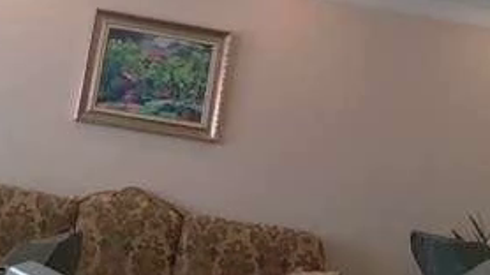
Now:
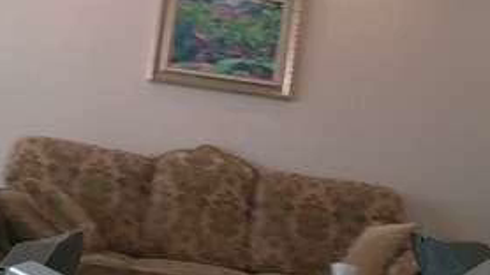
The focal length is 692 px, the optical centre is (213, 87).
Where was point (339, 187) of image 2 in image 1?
[263, 232]
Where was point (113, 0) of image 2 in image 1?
[40, 37]
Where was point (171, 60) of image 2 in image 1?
[99, 100]
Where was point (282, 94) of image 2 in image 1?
[209, 136]
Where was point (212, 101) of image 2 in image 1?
[138, 142]
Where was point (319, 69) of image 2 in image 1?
[246, 112]
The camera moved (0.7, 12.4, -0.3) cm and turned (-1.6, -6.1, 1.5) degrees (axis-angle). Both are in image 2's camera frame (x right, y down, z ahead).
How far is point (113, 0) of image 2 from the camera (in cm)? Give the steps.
Match in image 1: (40, 37)
Lens distortion: small
Without the rotation = (40, 37) rotated by (1.6, 6.1, -1.5) degrees = (115, 22)
Shift in y = 22 - 0 = 22 px
Pixels from centre = 22 - 87 = -65 px
Depth = (focal length × move down - pixels from centre × move ahead) / shift = (692 × 12.4 - (-65) × (-0.3)) / 22 = (8580.8 - 19.5) / 22 = 8561.3 / 22 = 389.1 cm
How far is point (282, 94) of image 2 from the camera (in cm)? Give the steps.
Match in image 1: (209, 136)
Lens distortion: small
Without the rotation = (209, 136) rotated by (1.6, 6.1, -1.5) degrees = (284, 116)
Shift in y = 116 - 94 = 22 px
Pixels from centre = 116 - 87 = 29 px
Depth = (focal length × move down - pixels from centre × move ahead) / shift = (692 × 12.4 - 29 × (-0.3)) / 22 = (8580.8 - (-8.7)) / 22 = 8589.5 / 22 = 390.4 cm
